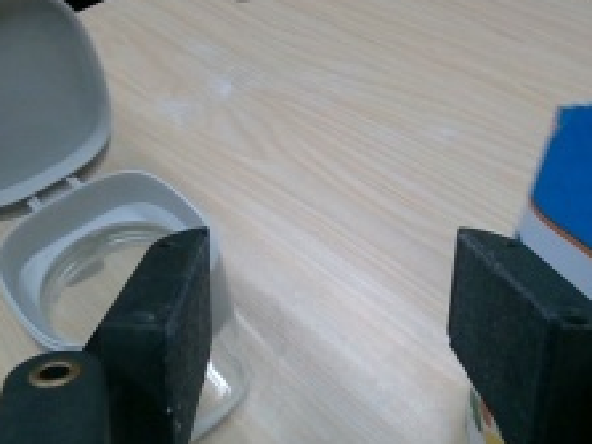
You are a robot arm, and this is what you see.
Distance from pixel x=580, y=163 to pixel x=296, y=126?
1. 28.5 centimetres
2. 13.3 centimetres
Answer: 1
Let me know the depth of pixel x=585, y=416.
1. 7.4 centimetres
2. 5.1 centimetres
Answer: 1
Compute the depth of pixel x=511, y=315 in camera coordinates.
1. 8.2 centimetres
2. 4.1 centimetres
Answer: 1
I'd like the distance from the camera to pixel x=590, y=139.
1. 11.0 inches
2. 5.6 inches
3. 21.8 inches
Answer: 2
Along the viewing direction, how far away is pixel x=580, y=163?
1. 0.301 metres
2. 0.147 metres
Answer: 2
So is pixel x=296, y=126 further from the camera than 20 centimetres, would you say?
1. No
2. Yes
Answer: 2
